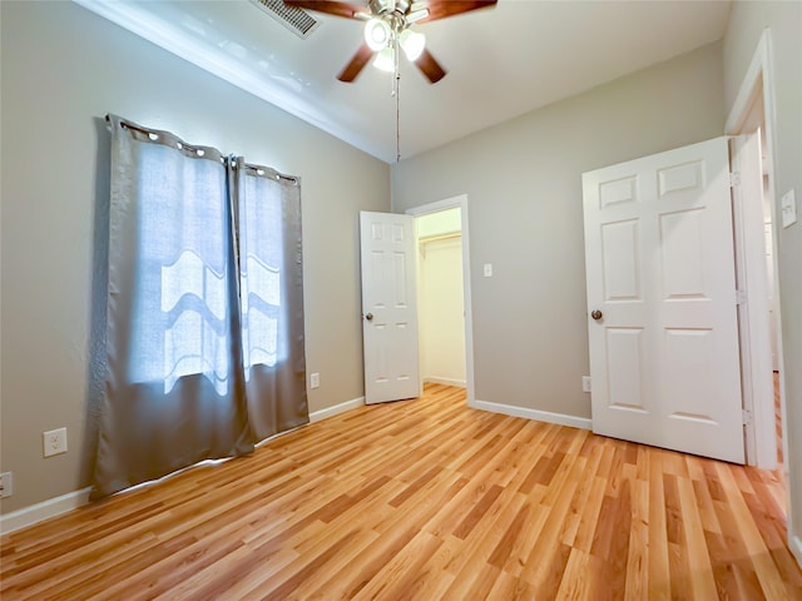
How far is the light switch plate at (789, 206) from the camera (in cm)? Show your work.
Endpoints: (787, 191), (789, 226)
True size ≈ 13.4 cm
Size in pixels = √((789 - 787)² + (226 - 191)²) = 35 px
Focal length ≈ 320 px
Distance from the camera = focal length · true size / size in pixels = 320 · 13.4 / 35 = 122.5 cm
